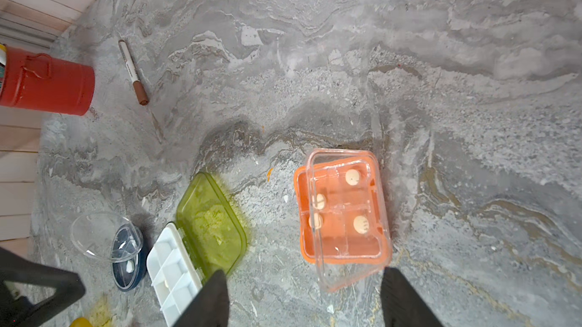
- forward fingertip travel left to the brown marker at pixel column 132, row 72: 13.7 inches
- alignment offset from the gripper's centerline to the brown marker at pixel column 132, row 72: 10.5 inches left / 1.5 inches down
